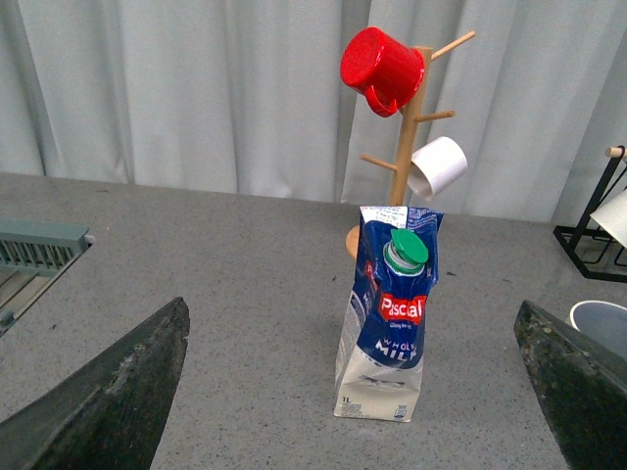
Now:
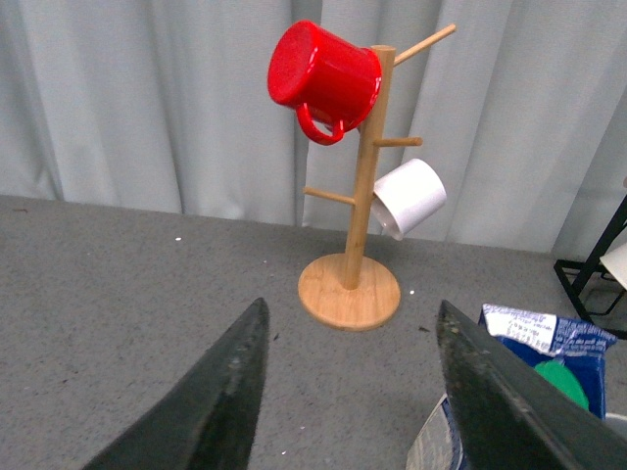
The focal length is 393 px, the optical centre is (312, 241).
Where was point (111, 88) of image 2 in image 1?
[189, 86]
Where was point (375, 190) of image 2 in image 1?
[413, 159]
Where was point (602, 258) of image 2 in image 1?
[592, 215]
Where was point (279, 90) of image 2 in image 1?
[352, 76]
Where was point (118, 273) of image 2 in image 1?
[196, 236]
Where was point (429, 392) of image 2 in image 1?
[460, 314]
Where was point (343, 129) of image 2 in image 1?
[396, 105]
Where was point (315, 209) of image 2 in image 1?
[353, 187]
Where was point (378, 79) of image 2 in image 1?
[422, 71]
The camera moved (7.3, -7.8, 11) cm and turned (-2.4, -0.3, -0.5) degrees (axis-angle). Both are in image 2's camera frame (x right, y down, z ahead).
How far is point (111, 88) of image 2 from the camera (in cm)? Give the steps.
Same point in image 1: (189, 86)
Lens distortion: small
Without the rotation = (189, 86) rotated by (2.4, 0.3, 0.5) degrees = (191, 66)
Shift in x = 191 - 111 = 80 px
Pixels from centre = 191 - 312 = -121 px
Depth = (focal length · move right - pixels from centre · move ahead) / shift = (393 · 7.3 - (-121) · 11) / 80 = (2868.9 - (-1331)) / 80 = 4199.9 / 80 = 52.5 cm
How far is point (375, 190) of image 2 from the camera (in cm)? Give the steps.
Same point in image 1: (413, 159)
Lens distortion: small
Without the rotation = (413, 159) rotated by (2.4, 0.3, 0.5) degrees = (417, 142)
Shift in y = 142 - 190 = -48 px
Pixels from centre = 142 - 241 = -99 px
Depth = (focal length · move down - pixels from centre · move ahead) / shift = (393 · (-7.8) - (-99) · 11) / (-48) = (-3065.4 - (-1089)) / (-48) = -1976.4 / (-48) = 41.2 cm
